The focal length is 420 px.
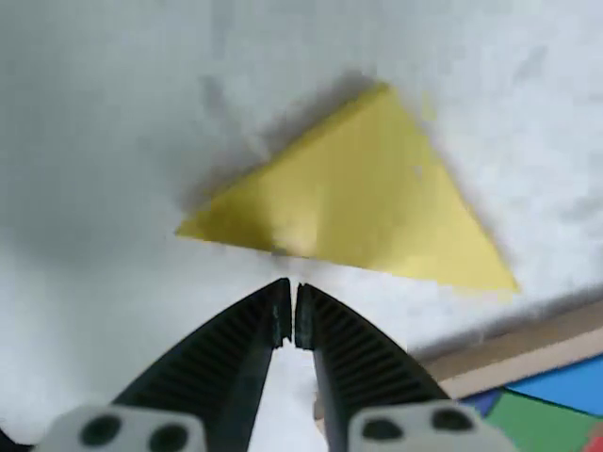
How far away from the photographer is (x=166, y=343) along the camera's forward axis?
14.2 centimetres

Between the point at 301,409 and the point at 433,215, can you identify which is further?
the point at 301,409

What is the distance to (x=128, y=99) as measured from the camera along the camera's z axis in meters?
0.106

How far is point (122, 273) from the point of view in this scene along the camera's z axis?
0.429 feet

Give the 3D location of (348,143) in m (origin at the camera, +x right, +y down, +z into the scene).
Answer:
(0.009, -0.020, 0.103)

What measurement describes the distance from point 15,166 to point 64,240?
2.4 centimetres

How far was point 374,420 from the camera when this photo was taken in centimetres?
7.2

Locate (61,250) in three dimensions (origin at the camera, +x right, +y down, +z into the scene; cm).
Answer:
(-7.5, 0.7, 12.8)

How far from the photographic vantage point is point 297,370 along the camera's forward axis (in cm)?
14.4

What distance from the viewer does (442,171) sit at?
10.7 centimetres

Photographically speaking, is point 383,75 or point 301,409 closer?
point 383,75

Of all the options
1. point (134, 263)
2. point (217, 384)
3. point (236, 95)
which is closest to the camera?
point (217, 384)

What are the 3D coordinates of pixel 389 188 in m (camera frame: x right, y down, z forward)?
(0.020, -0.010, 0.109)

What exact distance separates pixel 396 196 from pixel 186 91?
0.059 metres

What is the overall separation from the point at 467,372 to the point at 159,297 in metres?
0.098

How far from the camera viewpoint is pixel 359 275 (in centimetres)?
12.7

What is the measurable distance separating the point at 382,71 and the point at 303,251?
51 millimetres

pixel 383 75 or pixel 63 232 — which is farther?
pixel 63 232

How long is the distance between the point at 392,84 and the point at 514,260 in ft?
0.204

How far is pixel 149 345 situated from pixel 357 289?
73mm

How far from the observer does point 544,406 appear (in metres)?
0.133

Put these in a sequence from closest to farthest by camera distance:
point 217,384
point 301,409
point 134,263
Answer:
1. point 217,384
2. point 134,263
3. point 301,409

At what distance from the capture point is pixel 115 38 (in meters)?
0.100
